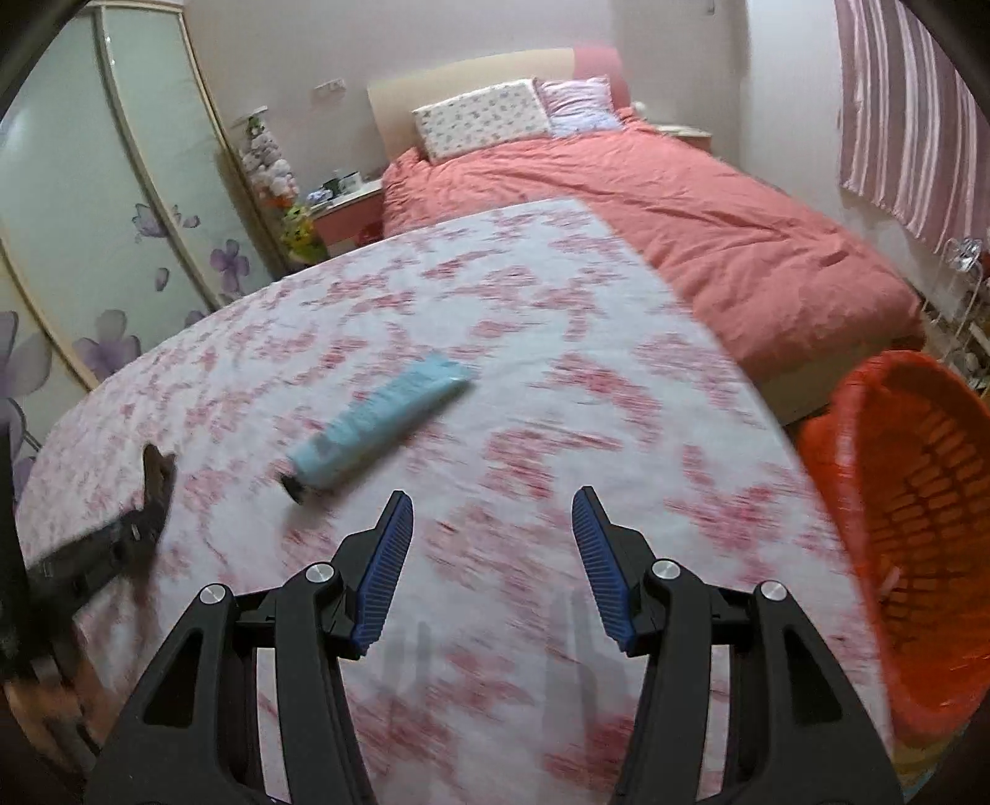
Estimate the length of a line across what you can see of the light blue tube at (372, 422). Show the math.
Physical size ≈ 2.9 cm
Endpoints: (356, 402), (390, 446)
Size in pixels = sqrt((390 - 356)^2 + (446 - 402)^2) = 56 px
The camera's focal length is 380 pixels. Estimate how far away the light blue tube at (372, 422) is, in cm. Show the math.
Distance = focal length * physical size / size in pixels = 380 * 2.9 / 56 = 19.7 cm
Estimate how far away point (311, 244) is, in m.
1.832
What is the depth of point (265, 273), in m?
1.802
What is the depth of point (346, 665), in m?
0.119
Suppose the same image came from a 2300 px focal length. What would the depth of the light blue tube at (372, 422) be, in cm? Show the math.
Distance = focal length * physical size / size in pixels = 2300 * 2.9 / 56 = 119.1 cm
